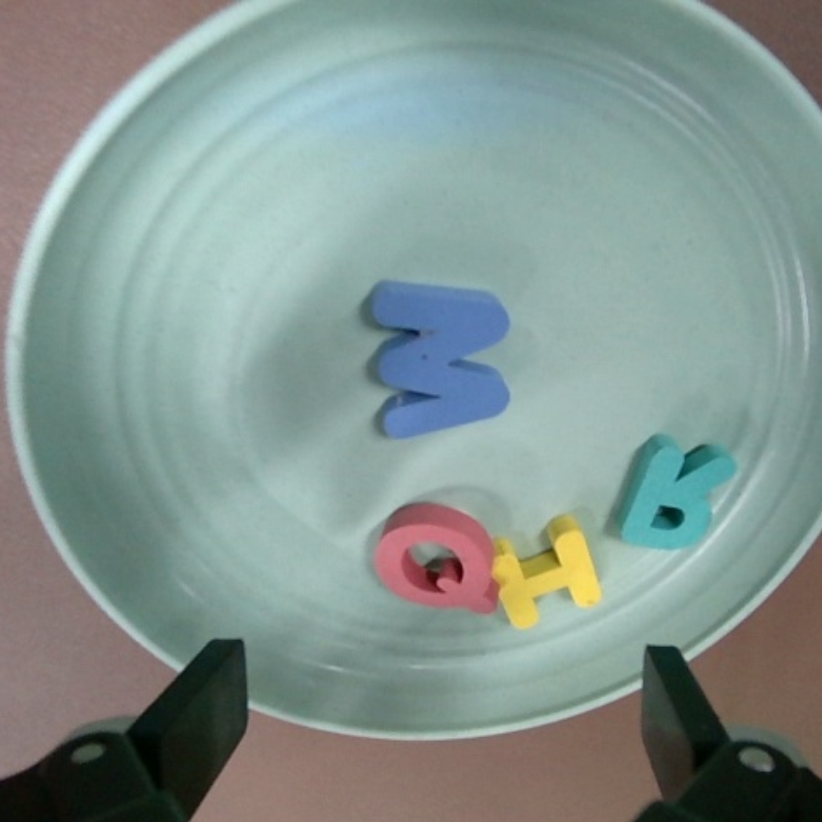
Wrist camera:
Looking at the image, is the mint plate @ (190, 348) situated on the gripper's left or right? left
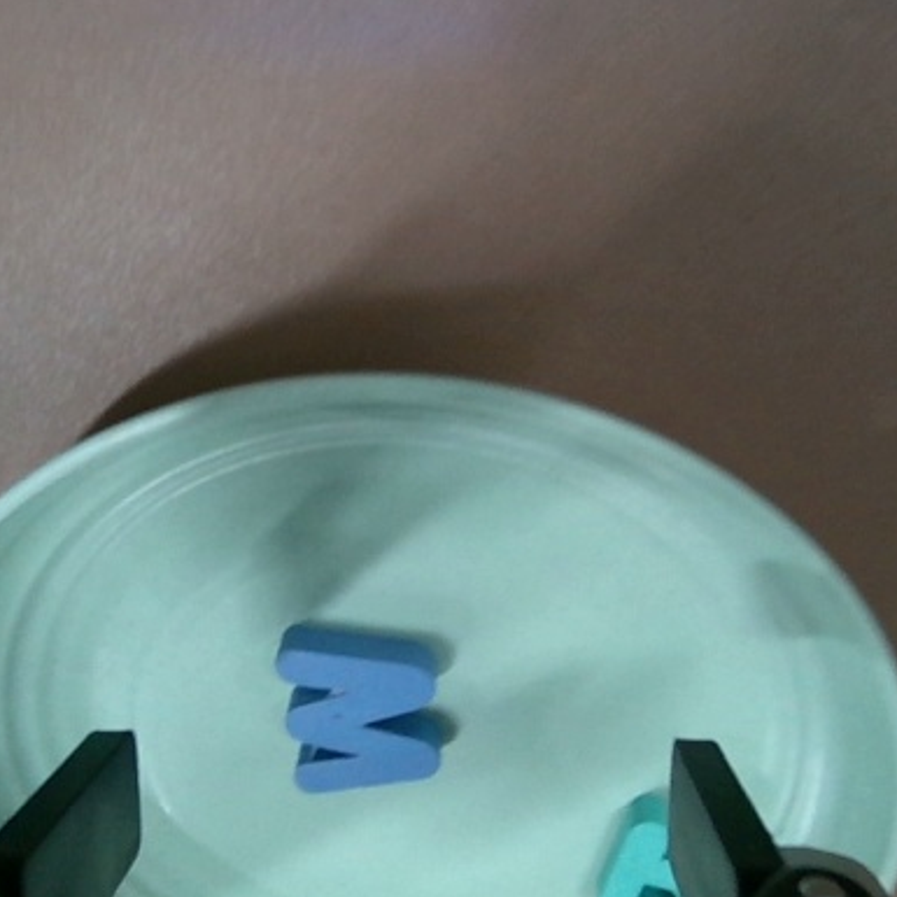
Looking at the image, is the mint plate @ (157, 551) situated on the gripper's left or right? left
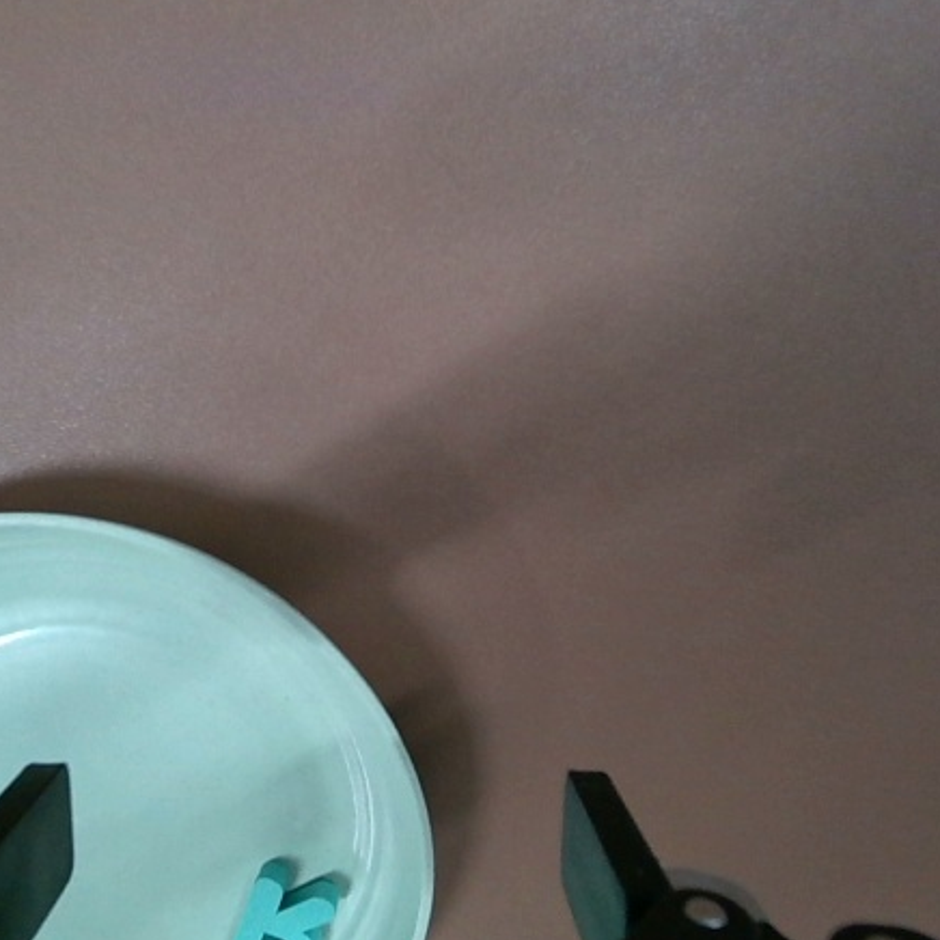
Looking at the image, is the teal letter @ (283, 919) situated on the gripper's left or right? left
